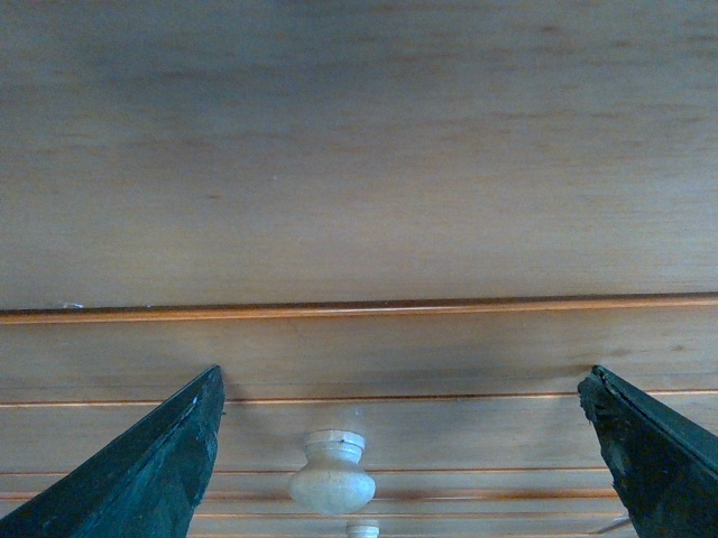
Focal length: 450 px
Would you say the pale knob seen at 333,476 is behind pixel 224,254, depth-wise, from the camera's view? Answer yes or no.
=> Yes.
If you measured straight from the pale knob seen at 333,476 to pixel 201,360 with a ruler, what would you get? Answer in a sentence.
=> The vector from the pale knob seen at 333,476 to pixel 201,360 has a length of 5.3 centimetres.
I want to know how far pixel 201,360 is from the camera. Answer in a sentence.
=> From the viewpoint of this photo, pixel 201,360 is 9.7 centimetres away.
